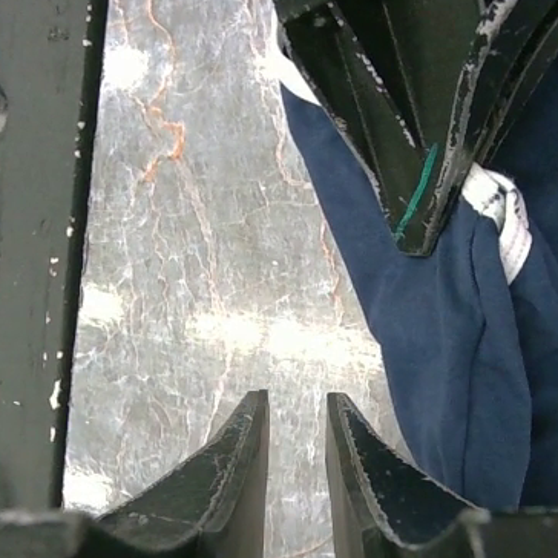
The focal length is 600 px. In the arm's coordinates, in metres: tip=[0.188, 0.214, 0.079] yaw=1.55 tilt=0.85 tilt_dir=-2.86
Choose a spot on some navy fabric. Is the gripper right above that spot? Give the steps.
Navy fabric: at (534, 387)
Spot straight below the gripper: (361, 376)
Offset right in the image ~ 0.057 m
Offset up in the image ~ 0.004 m
Image right, in the arm's axes = (cos(yaw), sin(yaw)) = (cos(1.55), sin(1.55)) = (0.021, 1.000)
Image up, in the arm's axes = (-sin(yaw), cos(yaw)) = (-1.000, 0.021)
Move = offset right * image right + offset up * image up = 0.057 * (0.021, 1.000) + 0.004 * (-1.000, 0.021) = (-0.003, 0.057) m
Target = tip + move = (0.188, 0.214) + (-0.003, 0.057) = (0.185, 0.271) m
Distance to move = sqrt((-0.003)**2 + 0.057**2) = 0.057 m
Lined up (within 0.02 m)? 0.057 >= 0.02, so no
